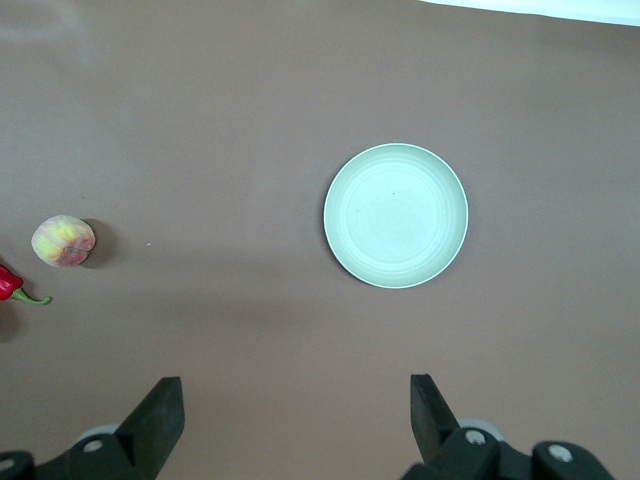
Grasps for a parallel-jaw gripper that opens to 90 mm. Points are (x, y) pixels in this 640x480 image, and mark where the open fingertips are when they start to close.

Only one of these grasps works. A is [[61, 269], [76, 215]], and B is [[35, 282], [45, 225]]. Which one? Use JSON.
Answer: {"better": "A", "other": "slips"}

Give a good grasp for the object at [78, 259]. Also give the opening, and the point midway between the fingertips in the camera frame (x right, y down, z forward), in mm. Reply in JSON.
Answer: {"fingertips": [[62, 212], [69, 271]], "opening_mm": 90, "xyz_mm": [-389, 0, 580]}

